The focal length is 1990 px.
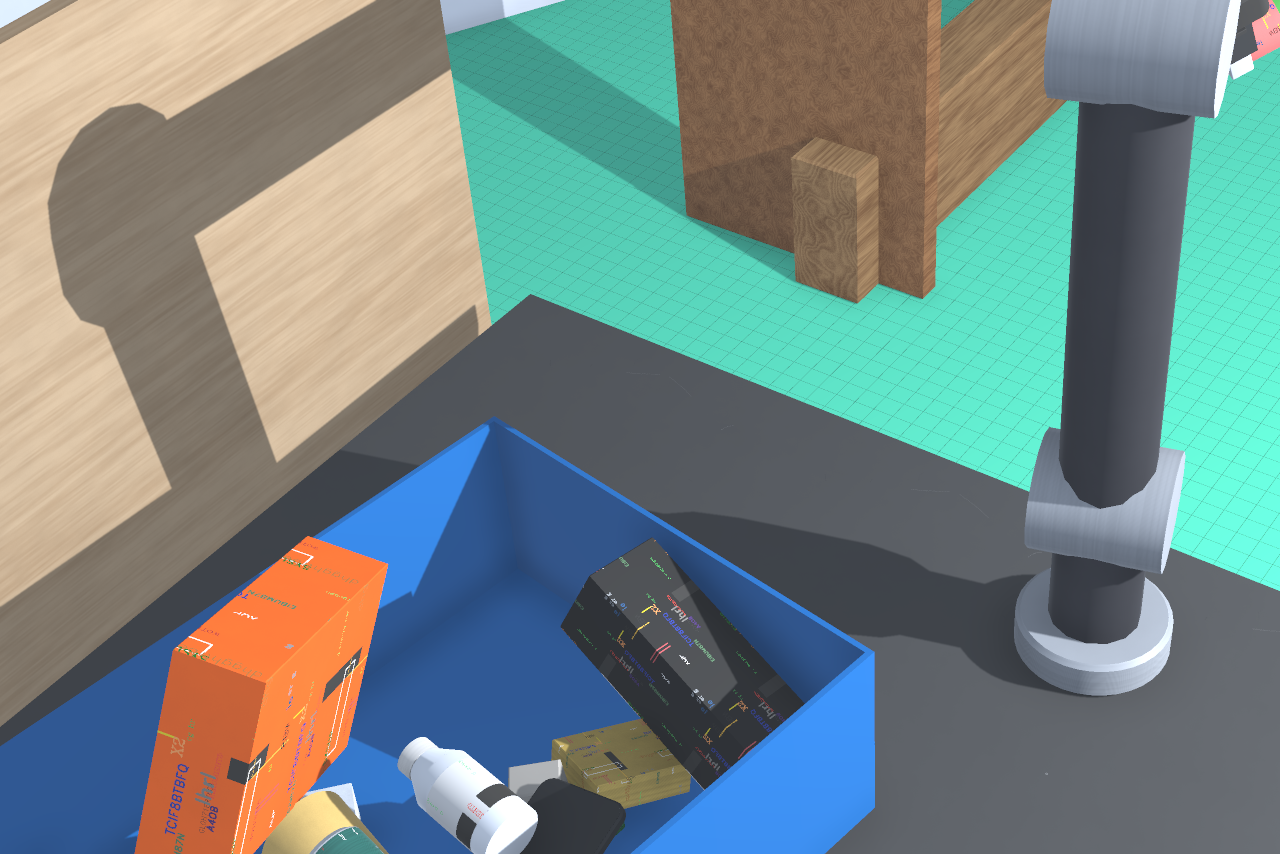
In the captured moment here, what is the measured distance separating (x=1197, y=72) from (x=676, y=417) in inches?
30.73

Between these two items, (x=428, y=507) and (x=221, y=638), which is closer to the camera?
(x=221, y=638)

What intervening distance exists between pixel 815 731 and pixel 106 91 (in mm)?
758

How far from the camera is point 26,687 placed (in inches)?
68.81

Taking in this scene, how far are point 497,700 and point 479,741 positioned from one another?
0.044 m

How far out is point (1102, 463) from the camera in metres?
1.433

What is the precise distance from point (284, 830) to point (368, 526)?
0.856 ft

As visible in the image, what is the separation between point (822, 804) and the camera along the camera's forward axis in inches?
56.39

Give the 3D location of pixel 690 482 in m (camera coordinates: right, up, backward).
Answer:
(0.045, -0.050, -1.794)

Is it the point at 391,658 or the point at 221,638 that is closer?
the point at 221,638

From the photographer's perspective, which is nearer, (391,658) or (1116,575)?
(1116,575)

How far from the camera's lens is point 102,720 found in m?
1.440

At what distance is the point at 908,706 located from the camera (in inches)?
61.90

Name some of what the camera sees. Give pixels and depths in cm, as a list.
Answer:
- bottle [467, 799]: 136.8 cm

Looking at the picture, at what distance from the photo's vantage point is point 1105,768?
1.510 m

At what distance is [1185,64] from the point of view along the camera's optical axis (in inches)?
46.08

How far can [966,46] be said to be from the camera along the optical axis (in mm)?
3118

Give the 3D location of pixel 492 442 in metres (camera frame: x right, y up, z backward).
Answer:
(-0.120, -0.013, -1.625)
